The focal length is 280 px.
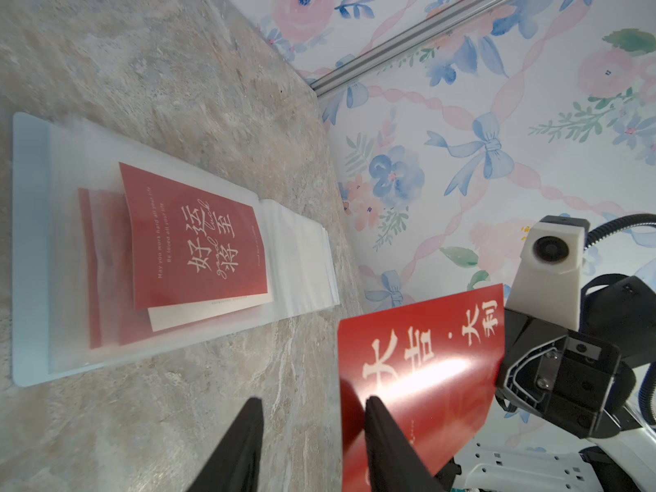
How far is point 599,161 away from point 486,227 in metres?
0.237

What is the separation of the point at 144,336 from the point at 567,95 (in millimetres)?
841

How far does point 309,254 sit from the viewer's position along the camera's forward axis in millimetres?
444

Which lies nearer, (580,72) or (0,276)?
(0,276)

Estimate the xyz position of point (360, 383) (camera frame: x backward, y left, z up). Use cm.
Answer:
(-9.6, -1.1, -4.5)

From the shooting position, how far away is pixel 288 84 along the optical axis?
1.808 feet

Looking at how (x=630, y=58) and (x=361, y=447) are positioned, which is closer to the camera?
(x=361, y=447)

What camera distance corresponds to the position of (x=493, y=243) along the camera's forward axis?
0.685 metres

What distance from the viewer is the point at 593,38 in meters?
0.590

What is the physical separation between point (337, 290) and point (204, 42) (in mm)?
420

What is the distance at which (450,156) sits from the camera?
2.288 ft

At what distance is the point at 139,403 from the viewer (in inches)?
6.99

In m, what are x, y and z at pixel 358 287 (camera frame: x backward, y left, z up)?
(-0.719, -0.077, -0.102)

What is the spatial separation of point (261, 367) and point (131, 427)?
14.1 cm

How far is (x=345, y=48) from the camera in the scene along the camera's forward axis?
2.169 feet

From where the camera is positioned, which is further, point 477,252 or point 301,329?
point 477,252

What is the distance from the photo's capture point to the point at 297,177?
1.638 ft

